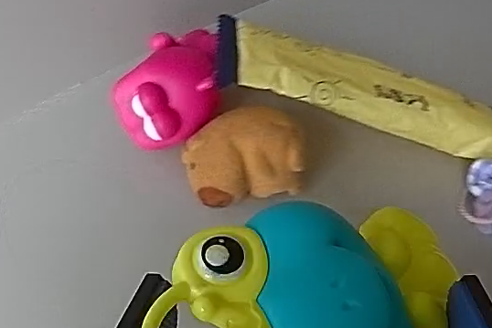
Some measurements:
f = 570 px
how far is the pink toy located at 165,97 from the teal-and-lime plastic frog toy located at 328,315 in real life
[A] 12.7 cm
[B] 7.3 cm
[A]
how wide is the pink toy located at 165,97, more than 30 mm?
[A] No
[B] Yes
[B]
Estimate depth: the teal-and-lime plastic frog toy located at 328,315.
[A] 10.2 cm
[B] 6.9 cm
[A]
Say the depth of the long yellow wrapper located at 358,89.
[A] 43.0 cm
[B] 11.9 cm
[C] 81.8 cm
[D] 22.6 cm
[D]
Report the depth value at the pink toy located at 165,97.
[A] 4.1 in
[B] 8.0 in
[B]
